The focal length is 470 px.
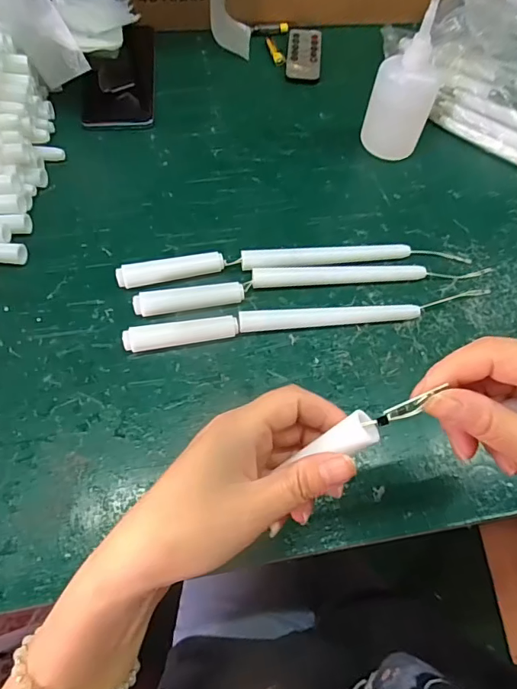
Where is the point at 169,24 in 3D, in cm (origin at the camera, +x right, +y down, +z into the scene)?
(-10.3, -37.0, 54.2)

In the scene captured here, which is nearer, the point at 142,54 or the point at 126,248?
the point at 126,248

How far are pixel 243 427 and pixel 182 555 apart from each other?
2.38 inches

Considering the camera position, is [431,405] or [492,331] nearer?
[431,405]

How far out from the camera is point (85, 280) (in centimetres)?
40.5

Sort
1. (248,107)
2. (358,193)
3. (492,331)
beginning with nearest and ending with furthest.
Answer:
(492,331), (358,193), (248,107)

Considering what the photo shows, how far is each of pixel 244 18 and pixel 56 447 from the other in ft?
1.726

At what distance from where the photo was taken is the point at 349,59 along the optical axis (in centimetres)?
53.9

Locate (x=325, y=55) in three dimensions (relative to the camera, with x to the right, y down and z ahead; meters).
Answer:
(0.078, -0.334, 0.541)

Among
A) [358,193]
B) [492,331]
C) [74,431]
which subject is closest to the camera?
[74,431]

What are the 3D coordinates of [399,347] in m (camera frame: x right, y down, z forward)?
(0.117, 0.002, 0.387)

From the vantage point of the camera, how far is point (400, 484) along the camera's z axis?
1.104 ft

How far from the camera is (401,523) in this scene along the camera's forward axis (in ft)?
1.070

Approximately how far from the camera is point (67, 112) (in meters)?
0.487

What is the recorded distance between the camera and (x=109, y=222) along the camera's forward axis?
43.4 centimetres

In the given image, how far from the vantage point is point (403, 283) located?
0.416 meters

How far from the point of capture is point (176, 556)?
0.200m

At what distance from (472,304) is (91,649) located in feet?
1.219

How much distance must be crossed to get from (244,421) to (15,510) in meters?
0.204

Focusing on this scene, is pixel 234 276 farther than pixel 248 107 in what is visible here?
No

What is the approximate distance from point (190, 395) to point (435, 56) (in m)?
0.420

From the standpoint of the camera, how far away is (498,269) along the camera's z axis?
0.426 meters

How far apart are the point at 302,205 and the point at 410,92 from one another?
0.134m
